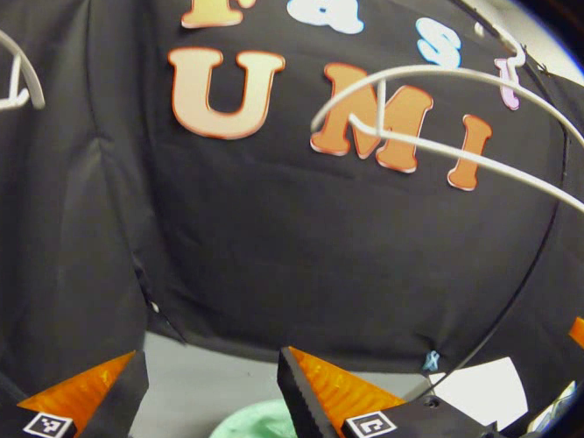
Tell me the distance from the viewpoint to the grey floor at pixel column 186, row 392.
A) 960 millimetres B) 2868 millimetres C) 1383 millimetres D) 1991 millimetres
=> A
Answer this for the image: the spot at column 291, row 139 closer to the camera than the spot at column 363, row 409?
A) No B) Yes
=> A
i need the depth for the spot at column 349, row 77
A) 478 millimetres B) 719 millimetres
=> B
